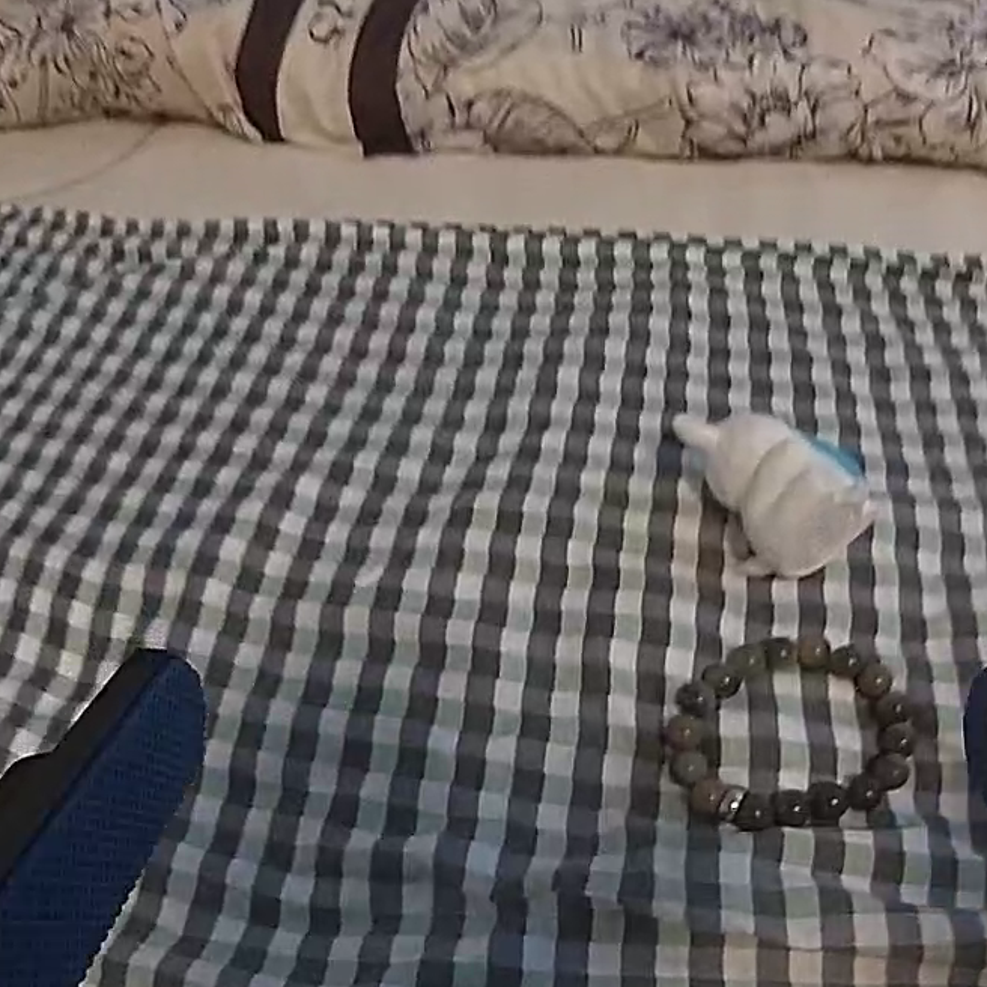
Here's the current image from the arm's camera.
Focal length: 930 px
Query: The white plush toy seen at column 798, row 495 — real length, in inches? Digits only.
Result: 2.4
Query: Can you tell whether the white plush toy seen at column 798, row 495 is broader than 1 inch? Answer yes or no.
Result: Yes.
